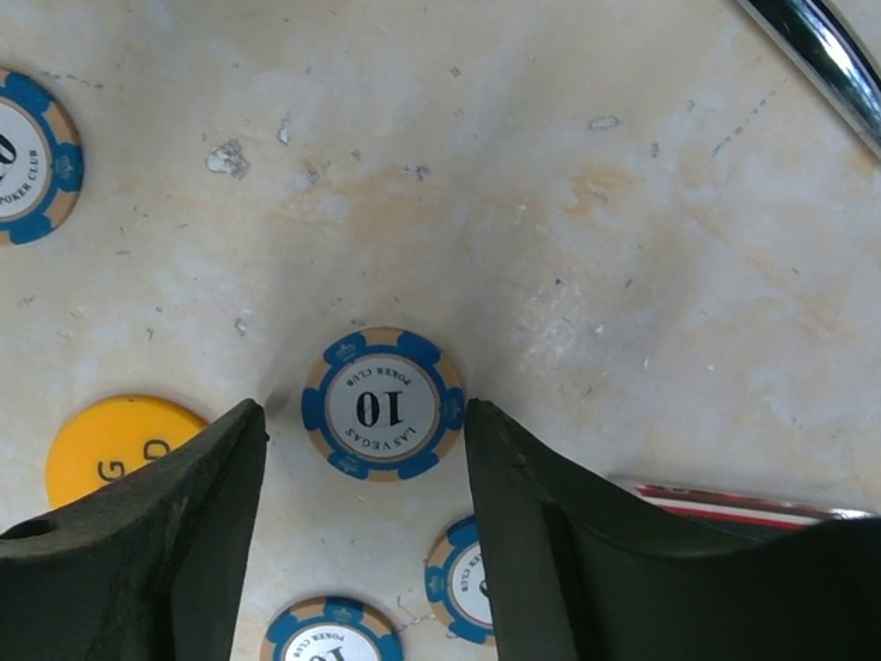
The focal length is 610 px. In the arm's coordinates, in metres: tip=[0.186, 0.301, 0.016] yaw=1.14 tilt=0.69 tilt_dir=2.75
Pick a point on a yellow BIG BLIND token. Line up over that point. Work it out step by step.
Yellow BIG BLIND token: pixel (131, 427)
Going straight down, the gripper lands at: (368, 406)
Offset right in the picture ≈ -0.059 m
Offset up in the picture ≈ -0.005 m
Picture right, in the arm's axes = (cos(yaw), sin(yaw)) = (cos(1.14), sin(1.14)) = (0.418, 0.909)
Picture up, in the arm's axes = (-sin(yaw), cos(yaw)) = (-0.909, 0.418)
Move = offset right × picture right + offset up × picture up = -0.059 × (0.418, 0.909) + (-0.005) × (-0.909, 0.418) = (-0.020, -0.056) m
Goal = tip + move = (0.186, 0.301) + (-0.020, -0.056) = (0.166, 0.245) m
Distance to move = √((-0.020)² + (-0.056)²) = 0.059 m
Lined up before moving (within 0.02 m)? 0.059 ≥ 0.02, so no
